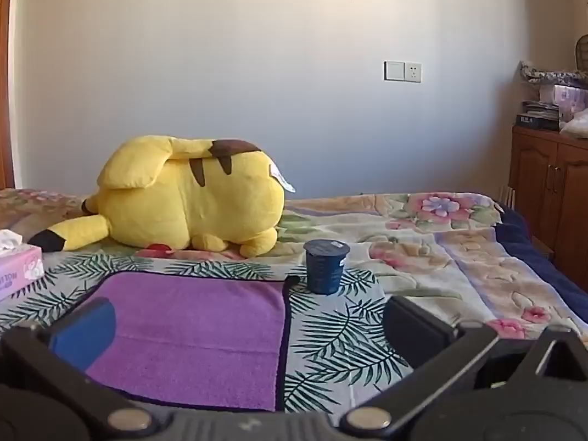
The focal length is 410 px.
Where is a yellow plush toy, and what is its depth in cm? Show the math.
Location: (174, 193)
Edge pixels: (160, 243), (163, 136)
Apparent size = √((163 - 160)² + (243 - 136)²) = 107 px
Real size ≈ 21.6 cm
Depth = focal length × real size / apparent size = 410 × 21.6 / 107 = 82.8 cm
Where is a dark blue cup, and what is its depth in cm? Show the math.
Location: (326, 255)
Edge pixels: (326, 239), (326, 294)
Apparent size = 294 - 239 = 55 px
Real size ≈ 8.1 cm
Depth = focal length × real size / apparent size = 410 × 8.1 / 55 = 60.4 cm
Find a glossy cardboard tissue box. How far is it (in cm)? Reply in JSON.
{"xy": [18, 267], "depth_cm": 54.0}
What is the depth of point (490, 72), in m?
1.573
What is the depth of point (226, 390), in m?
0.369
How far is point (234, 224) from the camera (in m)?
0.780
